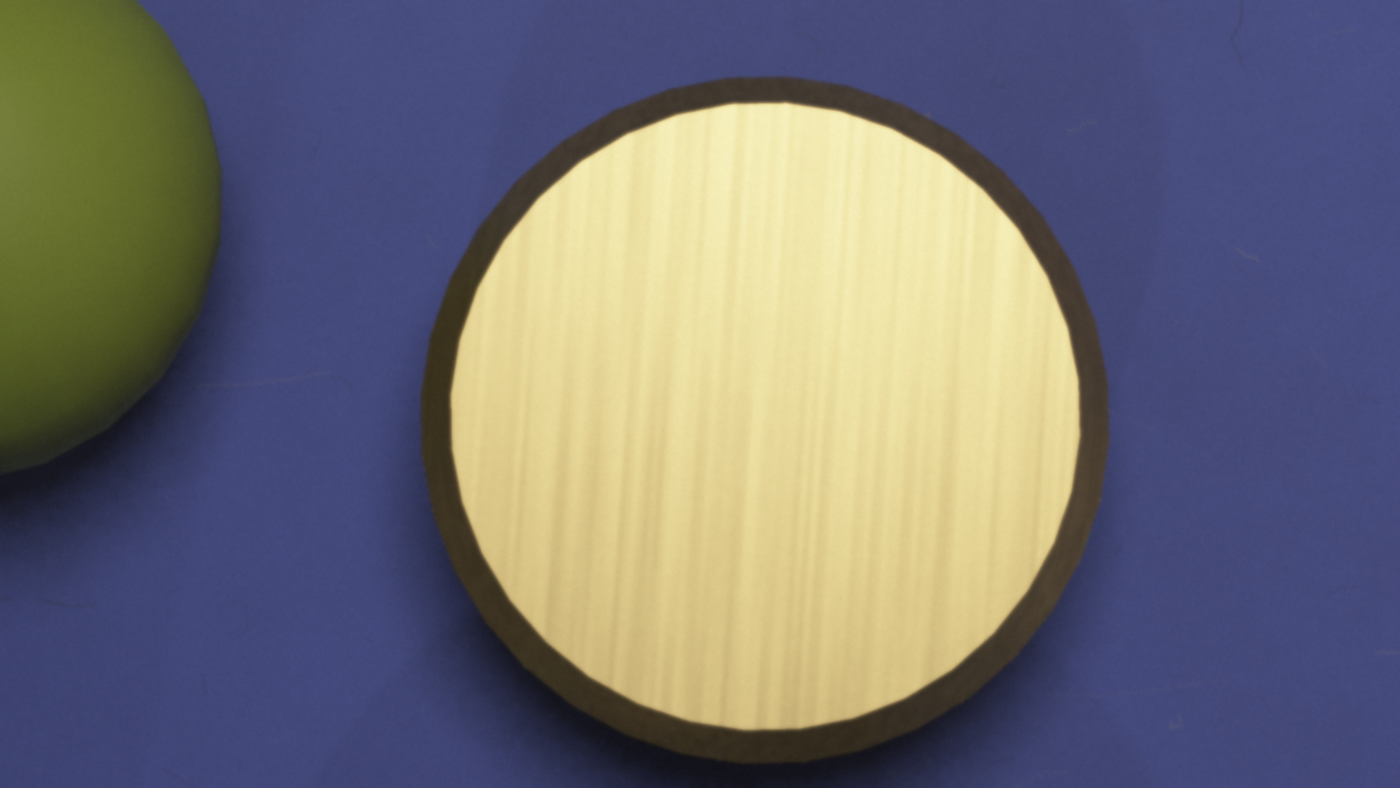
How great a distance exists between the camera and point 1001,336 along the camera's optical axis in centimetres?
60.3

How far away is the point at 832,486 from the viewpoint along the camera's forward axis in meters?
0.602

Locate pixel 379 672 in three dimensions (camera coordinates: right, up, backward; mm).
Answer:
(-41, -36, -635)

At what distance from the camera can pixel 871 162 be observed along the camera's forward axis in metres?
0.605

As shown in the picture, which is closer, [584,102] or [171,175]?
[171,175]

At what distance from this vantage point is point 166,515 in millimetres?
637

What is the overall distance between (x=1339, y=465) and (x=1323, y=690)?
29 millimetres

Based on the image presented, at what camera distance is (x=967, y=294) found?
60.4 cm

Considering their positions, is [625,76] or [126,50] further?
[625,76]

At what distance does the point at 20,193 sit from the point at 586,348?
0.073 metres

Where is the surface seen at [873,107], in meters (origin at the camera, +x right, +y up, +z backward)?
(0.021, 0.035, -0.608)

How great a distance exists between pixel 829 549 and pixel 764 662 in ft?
0.052

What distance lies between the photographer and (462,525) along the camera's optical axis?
0.603 meters

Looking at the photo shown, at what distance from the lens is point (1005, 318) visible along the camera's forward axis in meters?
0.604

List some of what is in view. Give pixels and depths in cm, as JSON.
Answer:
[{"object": "can", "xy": [764, 420], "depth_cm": 60.3}]

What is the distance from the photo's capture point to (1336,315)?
63.9 cm

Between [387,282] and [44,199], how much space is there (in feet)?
0.233
